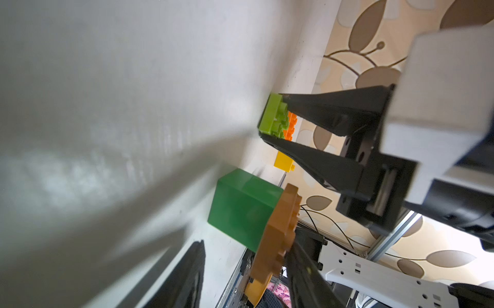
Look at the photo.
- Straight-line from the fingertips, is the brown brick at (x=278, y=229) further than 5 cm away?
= No.
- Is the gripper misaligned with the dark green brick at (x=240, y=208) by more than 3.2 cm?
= No.
